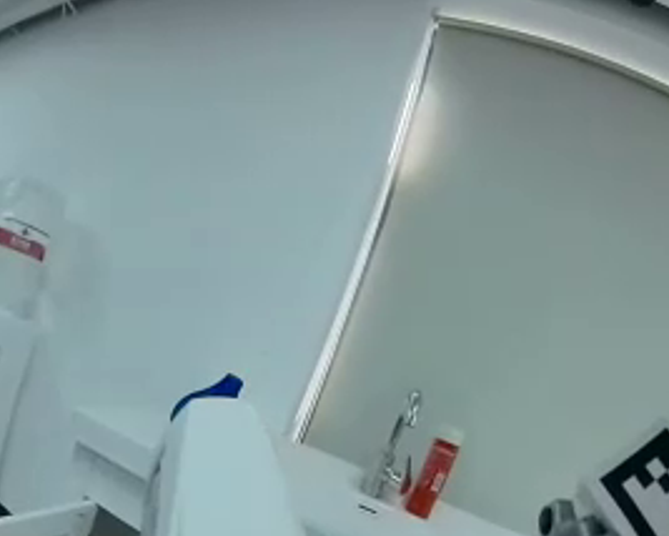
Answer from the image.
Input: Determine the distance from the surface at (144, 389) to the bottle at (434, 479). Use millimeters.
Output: 851
